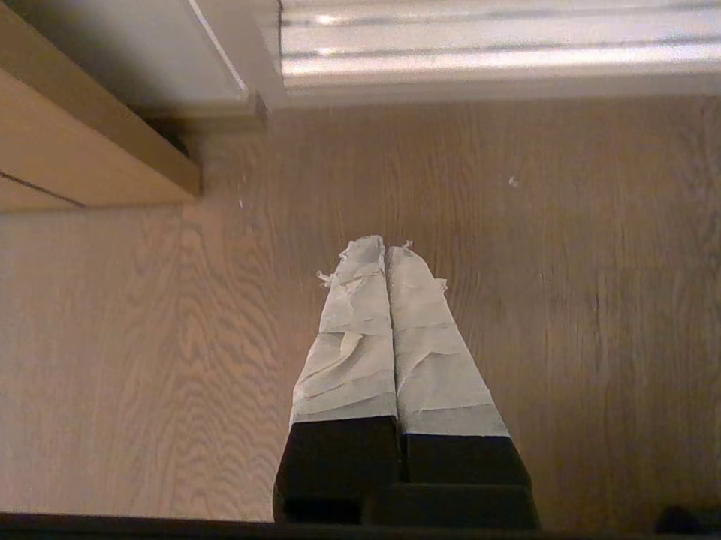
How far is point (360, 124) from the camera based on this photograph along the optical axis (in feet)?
2.14

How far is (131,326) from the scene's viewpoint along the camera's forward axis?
2.064ft

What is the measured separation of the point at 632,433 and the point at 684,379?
0.300 feet

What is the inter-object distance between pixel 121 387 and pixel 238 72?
425 millimetres

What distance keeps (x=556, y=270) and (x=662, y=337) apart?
15.1cm

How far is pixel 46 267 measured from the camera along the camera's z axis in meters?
0.64

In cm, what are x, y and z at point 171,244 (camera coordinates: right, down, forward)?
(-25.3, -3.3, 63.9)

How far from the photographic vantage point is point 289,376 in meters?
0.62

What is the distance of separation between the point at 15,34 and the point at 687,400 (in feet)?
2.49

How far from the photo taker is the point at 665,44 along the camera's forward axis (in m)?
0.58

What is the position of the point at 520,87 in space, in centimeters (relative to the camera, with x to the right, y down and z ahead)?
(20.2, -23.2, 63.3)

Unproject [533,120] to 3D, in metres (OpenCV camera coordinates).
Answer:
(0.224, -0.195, 0.650)

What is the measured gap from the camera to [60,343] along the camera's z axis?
628mm

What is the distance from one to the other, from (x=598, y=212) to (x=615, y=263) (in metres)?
0.07

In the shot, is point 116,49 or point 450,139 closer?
point 116,49

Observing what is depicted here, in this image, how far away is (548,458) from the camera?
0.61 metres

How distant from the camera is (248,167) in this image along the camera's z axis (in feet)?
2.13

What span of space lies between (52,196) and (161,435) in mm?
328

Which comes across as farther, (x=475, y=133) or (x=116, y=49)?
(x=475, y=133)

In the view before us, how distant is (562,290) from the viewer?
0.63 meters
